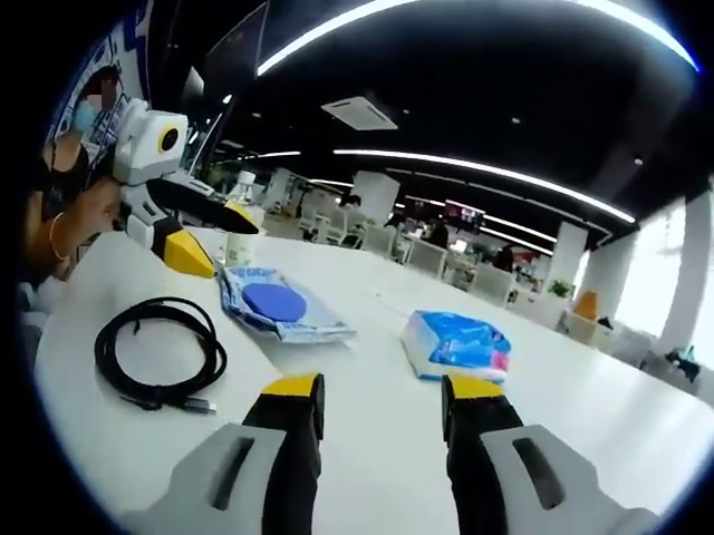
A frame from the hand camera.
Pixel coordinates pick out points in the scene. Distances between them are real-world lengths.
The distance separating the spot at (483, 419) and the spot at (340, 314) is roughly 12.4 in.
Straight-line distance, the spot at (447, 305) to the spot at (540, 156): 129.5 in.
The camera sees the spot at (340, 314) at a depth of 14.4 in.
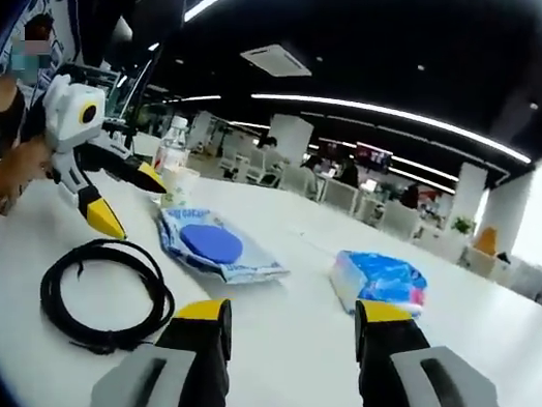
The distance separating the spot at (385, 138) and the spot at (243, 293) is roughly 183.2 in.
Straight-line distance, the spot at (407, 150) to the spot at (191, 105): 196.7 in.
The camera sees the spot at (465, 246) at a depth of 77.4 in.
